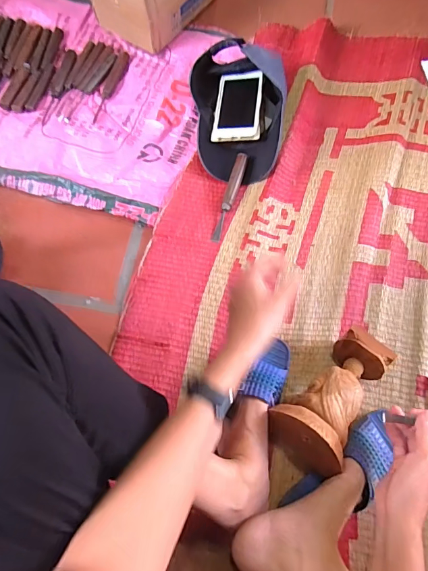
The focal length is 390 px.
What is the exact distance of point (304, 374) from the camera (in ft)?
2.007

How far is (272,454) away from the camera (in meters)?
0.572

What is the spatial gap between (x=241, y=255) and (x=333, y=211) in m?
0.186

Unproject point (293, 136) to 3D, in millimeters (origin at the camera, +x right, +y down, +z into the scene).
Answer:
(147, -275, 715)

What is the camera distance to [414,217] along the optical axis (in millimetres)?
683

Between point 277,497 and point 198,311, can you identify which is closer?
point 277,497

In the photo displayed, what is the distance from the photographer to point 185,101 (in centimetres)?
77.2

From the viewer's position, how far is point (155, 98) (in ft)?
2.560

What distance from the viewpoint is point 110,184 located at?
71.9 centimetres

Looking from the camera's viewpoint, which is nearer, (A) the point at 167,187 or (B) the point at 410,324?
(B) the point at 410,324

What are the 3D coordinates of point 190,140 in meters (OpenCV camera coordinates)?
(-0.044, -0.278, 0.753)

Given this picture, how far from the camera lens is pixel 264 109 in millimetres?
734

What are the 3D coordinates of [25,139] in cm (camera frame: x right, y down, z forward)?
(-36.3, -28.2, 76.7)

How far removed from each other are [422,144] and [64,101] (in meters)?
0.706

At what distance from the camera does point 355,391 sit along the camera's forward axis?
0.533 m

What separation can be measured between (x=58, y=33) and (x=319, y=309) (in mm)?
796

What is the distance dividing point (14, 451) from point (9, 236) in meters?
0.507

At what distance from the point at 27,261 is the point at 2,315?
438 millimetres

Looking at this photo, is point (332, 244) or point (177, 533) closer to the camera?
point (177, 533)

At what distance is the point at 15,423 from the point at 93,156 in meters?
0.583

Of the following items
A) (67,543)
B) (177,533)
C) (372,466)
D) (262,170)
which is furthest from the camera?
(262,170)

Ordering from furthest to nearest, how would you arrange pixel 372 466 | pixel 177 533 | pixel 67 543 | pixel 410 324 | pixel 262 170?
pixel 262 170
pixel 410 324
pixel 372 466
pixel 177 533
pixel 67 543

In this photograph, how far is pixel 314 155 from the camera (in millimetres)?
736
